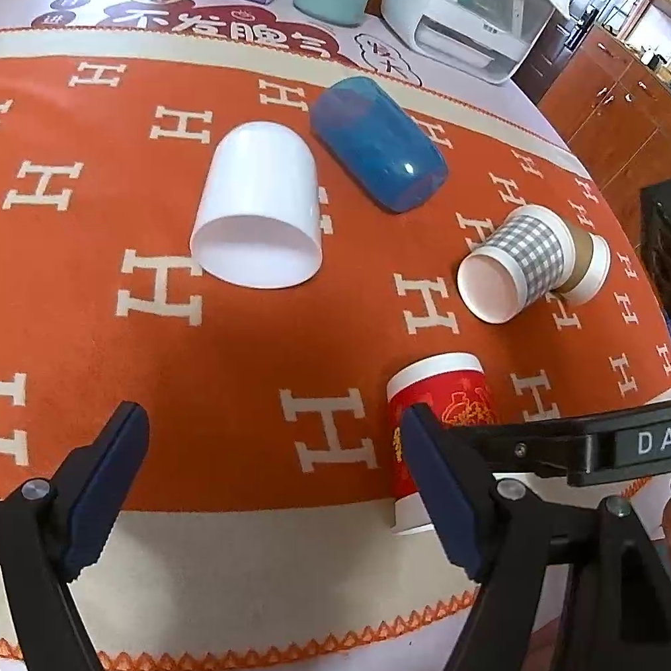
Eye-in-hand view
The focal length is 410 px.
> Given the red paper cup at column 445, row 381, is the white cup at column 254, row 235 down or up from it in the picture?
up
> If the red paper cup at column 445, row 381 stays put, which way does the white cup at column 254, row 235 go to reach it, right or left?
right
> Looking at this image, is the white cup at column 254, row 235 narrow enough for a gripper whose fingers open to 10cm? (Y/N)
Y.
